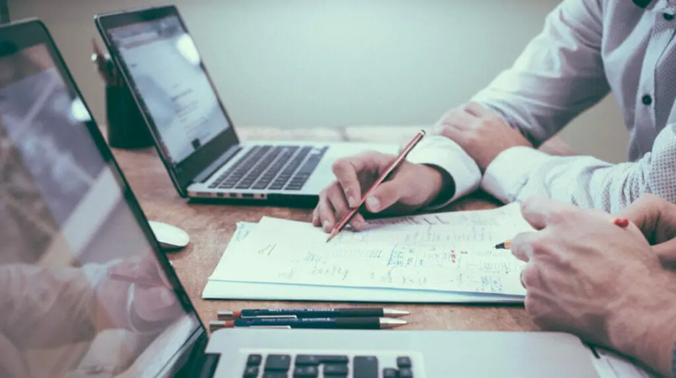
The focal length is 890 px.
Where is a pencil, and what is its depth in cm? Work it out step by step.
Location: (615, 222)
Edges: (495, 246), (628, 221)
Size in pixels = √((628 - 495)² + (246 - 221)²) = 135 px
Real size ≈ 10.8 cm
Depth = focal length · real size / size in pixels = 890 · 10.8 / 135 = 71.2 cm
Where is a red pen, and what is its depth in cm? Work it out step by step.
Location: (376, 183)
Edges: (327, 241), (424, 130)
Size in pixels = √((424 - 327)² + (241 - 130)²) = 147 px
Real size ≈ 14.8 cm
Depth = focal length · real size / size in pixels = 890 · 14.8 / 147 = 89.6 cm
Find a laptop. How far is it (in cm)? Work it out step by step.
Location: (208, 121)
Edges: (95, 22), (311, 205)
Size in pixels = √((311 - 95)² + (205 - 22)²) = 283 px
Real size ≈ 32.5 cm
Depth = focal length · real size / size in pixels = 890 · 32.5 / 283 = 102.2 cm
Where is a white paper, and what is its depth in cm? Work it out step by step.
Location: (375, 258)
Edges: (224, 255), (522, 263)
Size in pixels = √((522 - 224)² + (263 - 255)²) = 298 px
Real size ≈ 26.3 cm
Depth = focal length · real size / size in pixels = 890 · 26.3 / 298 = 78.5 cm
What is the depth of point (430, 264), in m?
0.772
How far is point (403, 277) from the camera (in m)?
0.750
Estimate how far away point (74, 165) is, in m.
0.624
